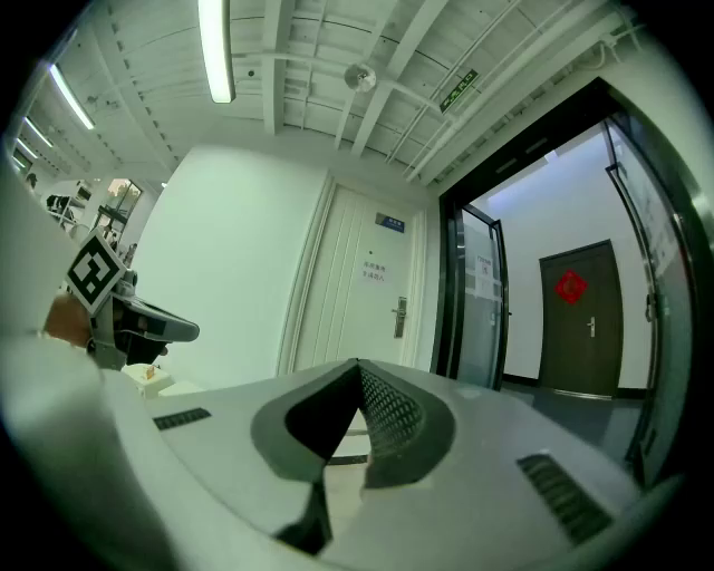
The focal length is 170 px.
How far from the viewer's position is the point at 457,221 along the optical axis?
1512 millimetres

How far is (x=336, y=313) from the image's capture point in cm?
122.1

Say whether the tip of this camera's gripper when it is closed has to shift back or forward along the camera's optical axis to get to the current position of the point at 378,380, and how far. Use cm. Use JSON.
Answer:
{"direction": "back", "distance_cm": 2.0}

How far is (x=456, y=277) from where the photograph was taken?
4.482ft

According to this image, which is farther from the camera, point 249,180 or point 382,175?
point 382,175

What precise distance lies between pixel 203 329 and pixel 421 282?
1704mm

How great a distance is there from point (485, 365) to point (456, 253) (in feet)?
3.69

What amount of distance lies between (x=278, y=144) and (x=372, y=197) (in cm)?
106.9

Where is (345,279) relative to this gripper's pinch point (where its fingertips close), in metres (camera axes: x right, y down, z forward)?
(-0.087, -0.067, 1.180)

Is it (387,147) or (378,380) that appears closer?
(378,380)

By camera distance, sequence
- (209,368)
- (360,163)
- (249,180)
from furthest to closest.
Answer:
(360,163), (249,180), (209,368)

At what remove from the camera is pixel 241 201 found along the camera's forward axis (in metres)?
1.09

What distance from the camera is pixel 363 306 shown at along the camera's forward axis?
1.29 metres

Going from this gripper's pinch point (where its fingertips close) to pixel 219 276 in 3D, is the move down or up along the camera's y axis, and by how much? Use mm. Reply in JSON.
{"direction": "up", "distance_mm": 88}

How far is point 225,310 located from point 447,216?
214.6 centimetres

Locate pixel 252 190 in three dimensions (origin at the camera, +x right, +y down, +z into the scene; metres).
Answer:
(-0.846, -0.735, 1.136)

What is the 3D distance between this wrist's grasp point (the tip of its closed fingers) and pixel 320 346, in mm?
1148

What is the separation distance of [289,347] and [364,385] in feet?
3.68

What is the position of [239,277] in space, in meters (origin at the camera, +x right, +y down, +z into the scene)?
(-0.809, -0.028, 1.018)

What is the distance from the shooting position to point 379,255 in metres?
1.41

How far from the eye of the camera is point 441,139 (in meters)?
1.12

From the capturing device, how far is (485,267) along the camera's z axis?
4.953 feet

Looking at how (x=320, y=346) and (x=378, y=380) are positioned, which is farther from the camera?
(x=320, y=346)

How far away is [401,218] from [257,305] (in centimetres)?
143.4

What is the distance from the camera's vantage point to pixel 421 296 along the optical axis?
4.560ft

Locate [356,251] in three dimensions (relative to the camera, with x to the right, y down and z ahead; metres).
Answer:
(-0.009, -0.242, 1.353)

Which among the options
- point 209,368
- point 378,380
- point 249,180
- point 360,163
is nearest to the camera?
point 378,380
